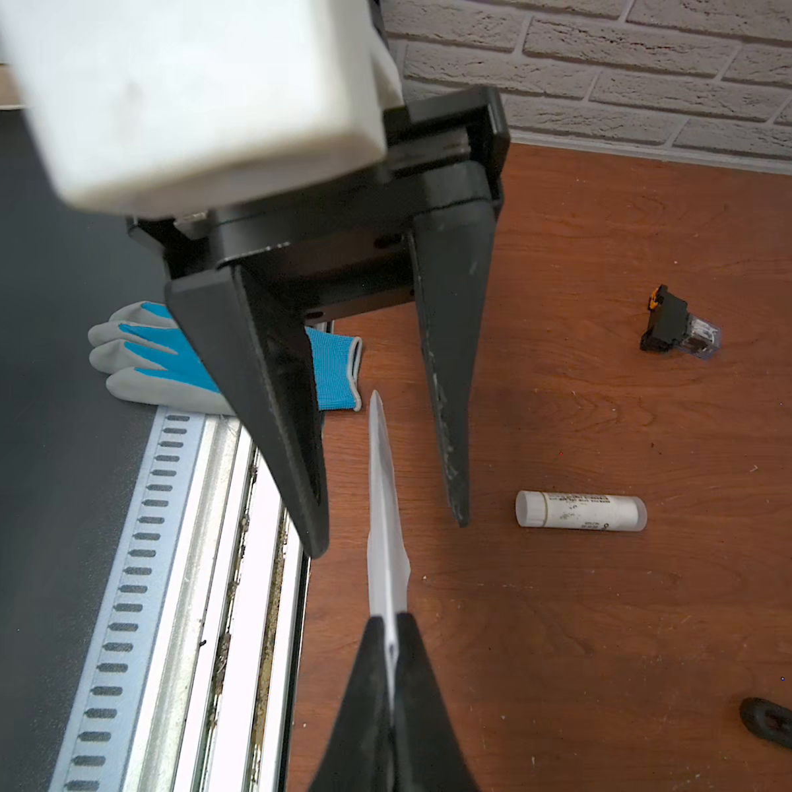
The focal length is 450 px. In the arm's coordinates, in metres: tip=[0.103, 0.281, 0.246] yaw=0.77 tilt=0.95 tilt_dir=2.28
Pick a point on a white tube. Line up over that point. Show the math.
White tube: pixel (544, 509)
Going straight down, the gripper lands at: (355, 636)
Error right in the picture ≈ 0.142 m
Error up in the picture ≈ 0.079 m
Picture right, in the arm's axes = (cos(yaw), sin(yaw)) = (cos(0.77), sin(0.77)) = (0.718, 0.696)
Picture up, in the arm's axes = (-sin(yaw), cos(yaw)) = (-0.696, 0.718)
Move = error right × picture right + error up × picture up = 0.142 × (0.718, 0.696) + 0.079 × (-0.696, 0.718) = (0.047, 0.156) m
Target = tip + move = (0.103, 0.281) + (0.047, 0.156) = (0.150, 0.437) m
Distance to move = √(0.047² + 0.156²) = 0.163 m
Lined up before moving (within 0.02 m)? 0.163 ≥ 0.02, so no
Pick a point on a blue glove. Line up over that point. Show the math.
Blue glove: pixel (144, 353)
Going straight down, the gripper lands at: (355, 636)
Error right in the picture ≈ -0.175 m
Error up in the picture ≈ 0.191 m
Picture right, in the arm's axes = (cos(yaw), sin(yaw)) = (cos(0.77), sin(0.77)) = (0.718, 0.696)
Picture up, in the arm's axes = (-sin(yaw), cos(yaw)) = (-0.696, 0.718)
Move = error right × picture right + error up × picture up = -0.175 × (0.718, 0.696) + 0.191 × (-0.696, 0.718) = (-0.259, 0.015) m
Target = tip + move = (0.103, 0.281) + (-0.259, 0.015) = (-0.156, 0.296) m
Distance to move = √((-0.259)² + 0.015²) = 0.259 m
Lined up before moving (within 0.02 m)? 0.259 ≥ 0.02, so no
